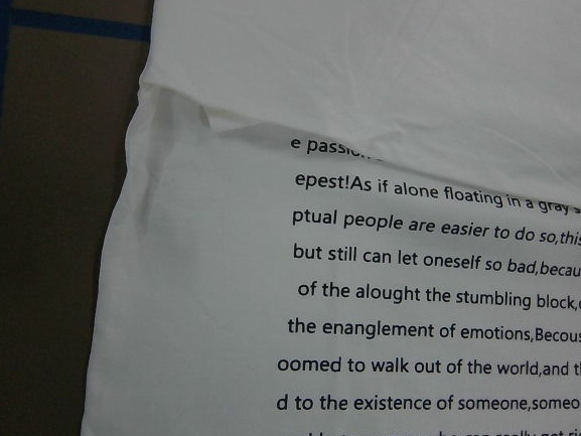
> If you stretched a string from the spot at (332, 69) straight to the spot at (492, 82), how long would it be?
4.4 in
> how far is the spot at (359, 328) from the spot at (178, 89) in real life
7.1 in
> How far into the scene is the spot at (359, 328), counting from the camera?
11.2 in
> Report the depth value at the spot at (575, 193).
12.9 in
